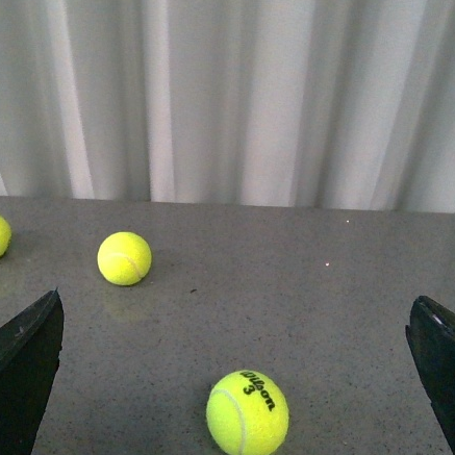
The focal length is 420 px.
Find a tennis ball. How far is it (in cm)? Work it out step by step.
Position in the image: (247, 407)
Endpoints: (206, 413), (287, 413)
Span in the image = 287 - 206 = 81 px
Actual span ≈ 6.5 cm
Distance from the camera = focal length × actual span / span in the image = 420 × 6.5 / 81 = 33.7 cm
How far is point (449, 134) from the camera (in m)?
0.664
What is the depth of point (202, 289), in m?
0.527
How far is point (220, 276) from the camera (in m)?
0.551
